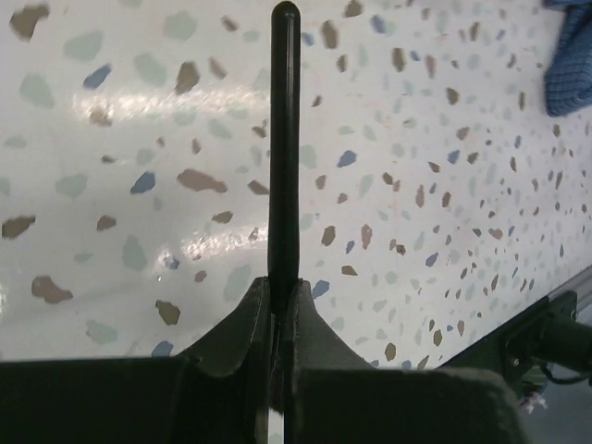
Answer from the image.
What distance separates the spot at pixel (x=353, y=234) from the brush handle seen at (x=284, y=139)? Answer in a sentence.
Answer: The spot at pixel (x=353, y=234) and the brush handle seen at (x=284, y=139) sit about 7.3 inches from each other.
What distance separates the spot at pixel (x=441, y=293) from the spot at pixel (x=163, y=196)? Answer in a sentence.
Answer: The spot at pixel (x=441, y=293) and the spot at pixel (x=163, y=196) sit about 11.5 inches from each other.
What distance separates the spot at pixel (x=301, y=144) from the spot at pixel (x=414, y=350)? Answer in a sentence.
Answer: The spot at pixel (x=301, y=144) and the spot at pixel (x=414, y=350) sit about 9.4 inches from each other.
